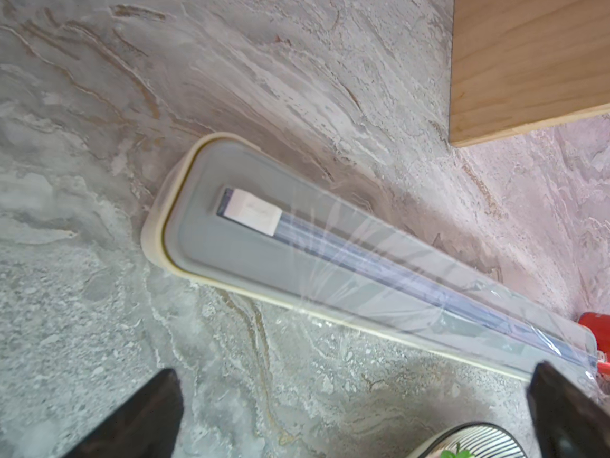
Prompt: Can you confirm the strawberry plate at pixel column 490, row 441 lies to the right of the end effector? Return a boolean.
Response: True

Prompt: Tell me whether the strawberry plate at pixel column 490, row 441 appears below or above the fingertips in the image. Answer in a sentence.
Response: In the image, the strawberry plate at pixel column 490, row 441 is below the fingertips.

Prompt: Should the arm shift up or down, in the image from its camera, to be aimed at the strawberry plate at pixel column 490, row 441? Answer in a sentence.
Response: It's down.

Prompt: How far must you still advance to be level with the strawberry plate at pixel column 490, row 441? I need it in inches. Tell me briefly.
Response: Roughly 3.4 in ahead of the tips.

